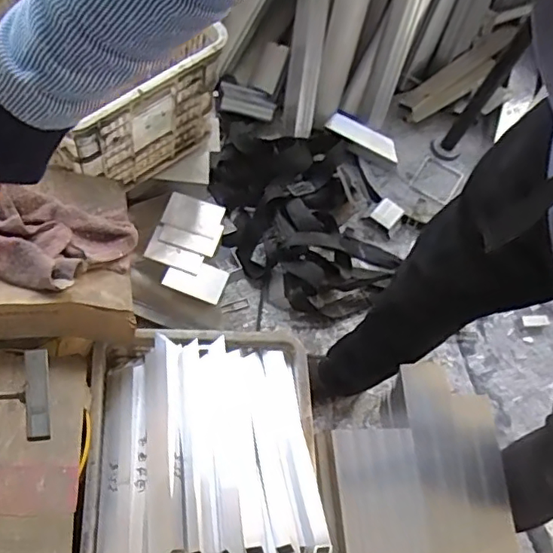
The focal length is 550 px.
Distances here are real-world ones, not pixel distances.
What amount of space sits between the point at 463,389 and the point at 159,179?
2.666ft

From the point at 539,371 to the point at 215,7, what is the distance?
1.210 m

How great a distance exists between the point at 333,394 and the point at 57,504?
63.3cm

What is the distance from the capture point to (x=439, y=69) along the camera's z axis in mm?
1594

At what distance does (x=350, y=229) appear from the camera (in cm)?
141.2

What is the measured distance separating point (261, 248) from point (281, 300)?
0.149 meters

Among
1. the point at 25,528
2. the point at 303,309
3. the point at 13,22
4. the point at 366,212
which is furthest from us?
the point at 366,212

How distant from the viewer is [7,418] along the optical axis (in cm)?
73.4

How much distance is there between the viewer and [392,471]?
0.889 m

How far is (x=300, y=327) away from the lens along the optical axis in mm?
1288

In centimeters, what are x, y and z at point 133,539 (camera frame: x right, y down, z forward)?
(-20.3, 37.3, 72.2)

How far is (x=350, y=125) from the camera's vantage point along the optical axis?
1.493 meters

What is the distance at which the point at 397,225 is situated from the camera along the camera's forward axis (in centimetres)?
143.6

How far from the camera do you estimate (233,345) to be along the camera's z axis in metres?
0.896

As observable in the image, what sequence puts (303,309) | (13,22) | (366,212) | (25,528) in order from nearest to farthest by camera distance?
(13,22)
(25,528)
(303,309)
(366,212)

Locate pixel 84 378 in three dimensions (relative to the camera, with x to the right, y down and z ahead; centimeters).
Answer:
(-30.5, 16.1, 81.2)

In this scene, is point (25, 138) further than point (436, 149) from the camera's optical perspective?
No

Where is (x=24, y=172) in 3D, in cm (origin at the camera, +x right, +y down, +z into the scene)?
(-18.7, -7.5, 38.8)

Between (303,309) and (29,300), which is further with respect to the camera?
(303,309)

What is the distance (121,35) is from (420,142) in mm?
1246

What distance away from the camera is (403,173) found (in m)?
1.467

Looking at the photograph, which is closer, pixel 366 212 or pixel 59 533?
pixel 59 533

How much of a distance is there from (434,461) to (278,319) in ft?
1.540
